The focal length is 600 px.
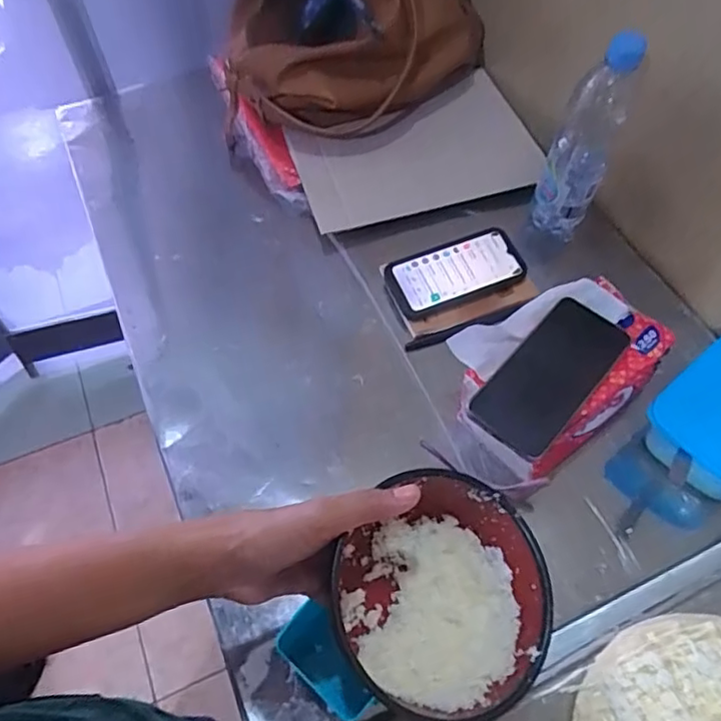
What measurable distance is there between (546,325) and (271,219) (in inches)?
15.13

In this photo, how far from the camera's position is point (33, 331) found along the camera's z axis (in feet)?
4.73

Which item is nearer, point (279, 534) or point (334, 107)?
point (279, 534)

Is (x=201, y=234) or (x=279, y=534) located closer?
(x=279, y=534)

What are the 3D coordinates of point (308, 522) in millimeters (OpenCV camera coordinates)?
(-30, 92, 345)

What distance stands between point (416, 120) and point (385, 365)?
38.6 cm

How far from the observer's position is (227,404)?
2.075 feet

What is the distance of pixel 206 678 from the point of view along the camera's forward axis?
3.744 feet

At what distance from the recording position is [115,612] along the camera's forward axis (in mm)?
341

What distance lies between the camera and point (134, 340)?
2.194 ft

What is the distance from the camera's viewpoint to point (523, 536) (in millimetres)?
395

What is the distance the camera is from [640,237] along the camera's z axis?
2.360 feet

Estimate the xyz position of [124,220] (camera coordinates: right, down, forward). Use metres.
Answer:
(-0.304, -0.180, 0.779)

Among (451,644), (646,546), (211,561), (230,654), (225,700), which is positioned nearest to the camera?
(211,561)

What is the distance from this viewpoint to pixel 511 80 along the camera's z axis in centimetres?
85.3

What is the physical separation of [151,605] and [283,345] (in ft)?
1.20

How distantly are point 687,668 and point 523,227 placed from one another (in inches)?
20.54

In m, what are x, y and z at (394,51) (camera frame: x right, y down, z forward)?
(0.041, -0.377, 0.742)

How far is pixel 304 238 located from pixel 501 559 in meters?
0.49

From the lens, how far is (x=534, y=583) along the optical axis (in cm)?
38.6

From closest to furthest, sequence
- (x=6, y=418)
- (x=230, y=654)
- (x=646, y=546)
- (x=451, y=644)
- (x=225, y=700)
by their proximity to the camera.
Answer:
(x=451, y=644) → (x=230, y=654) → (x=646, y=546) → (x=225, y=700) → (x=6, y=418)

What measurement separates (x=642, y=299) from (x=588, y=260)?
0.08 meters

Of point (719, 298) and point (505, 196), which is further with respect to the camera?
point (505, 196)
